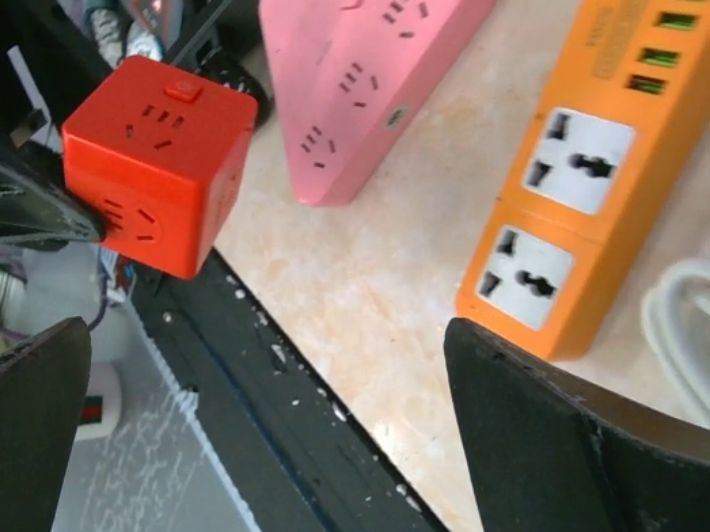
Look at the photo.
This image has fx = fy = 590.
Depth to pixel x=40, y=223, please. 0.227m
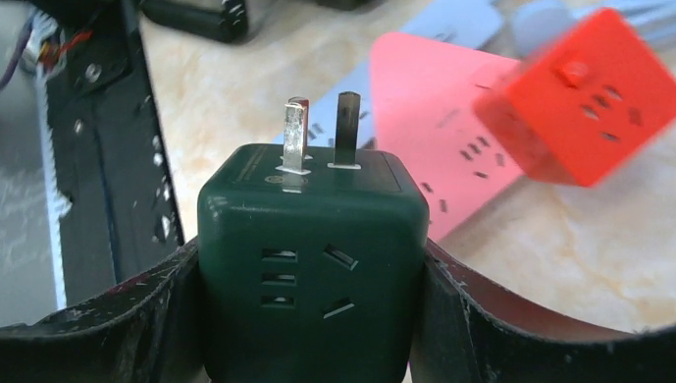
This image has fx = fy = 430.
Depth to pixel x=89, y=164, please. 0.379m
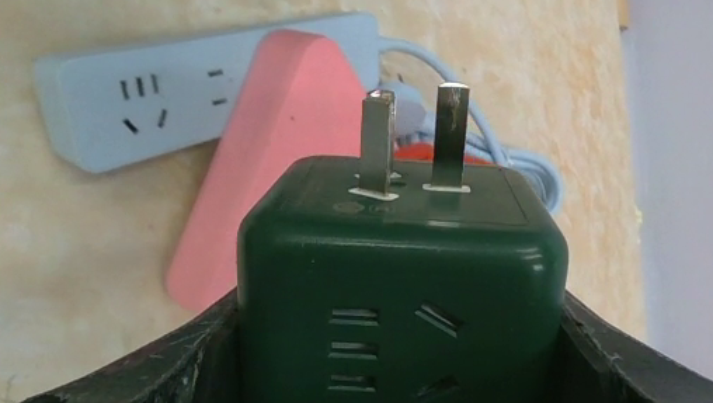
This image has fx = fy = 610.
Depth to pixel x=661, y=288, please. 0.663m
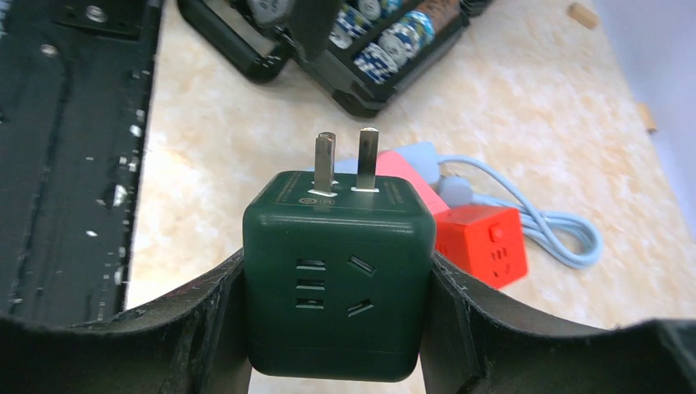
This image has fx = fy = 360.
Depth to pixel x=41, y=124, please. 0.284m
